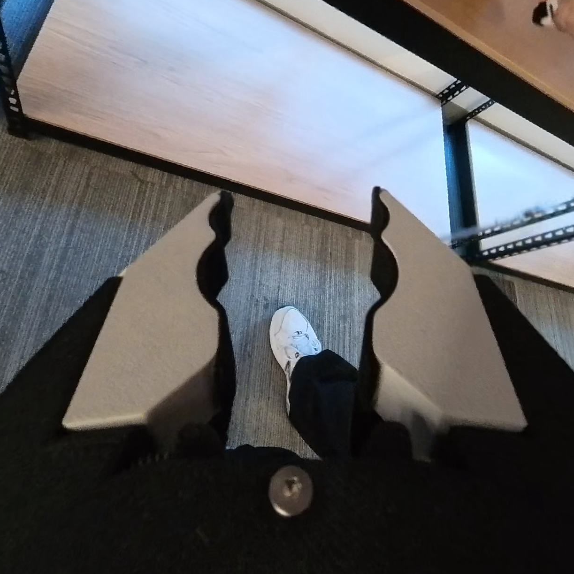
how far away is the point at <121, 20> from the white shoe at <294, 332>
roughly 0.845 m
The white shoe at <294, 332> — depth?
roughly 0.933 m
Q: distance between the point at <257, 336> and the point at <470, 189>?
roughly 0.969 m
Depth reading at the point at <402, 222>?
roughly 0.108 m
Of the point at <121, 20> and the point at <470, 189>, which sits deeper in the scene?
the point at <470, 189>
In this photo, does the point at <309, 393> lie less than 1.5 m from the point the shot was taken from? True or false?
true
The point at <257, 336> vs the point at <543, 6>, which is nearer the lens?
the point at <543, 6>
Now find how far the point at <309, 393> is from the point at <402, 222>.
roughly 0.628 m
